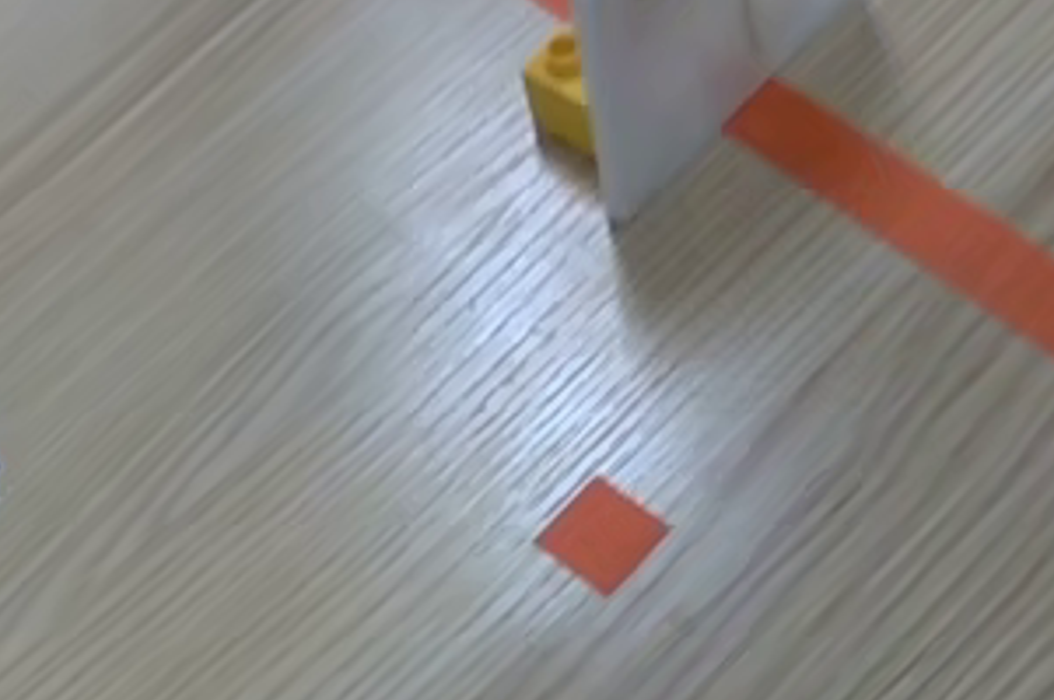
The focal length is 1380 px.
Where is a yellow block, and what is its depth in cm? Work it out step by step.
Location: (548, 103)
Endpoints: (547, 39), (565, 146)
Size in pixels = √((565 − 547)² + (146 − 39)²) = 109 px
Actual size ≈ 2.6 cm
Distance from the camera = focal length × actual size / size in pixels = 1380 × 2.6 / 109 = 32.9 cm
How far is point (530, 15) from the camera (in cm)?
35.1
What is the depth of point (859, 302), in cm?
29.5
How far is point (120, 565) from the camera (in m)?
0.30
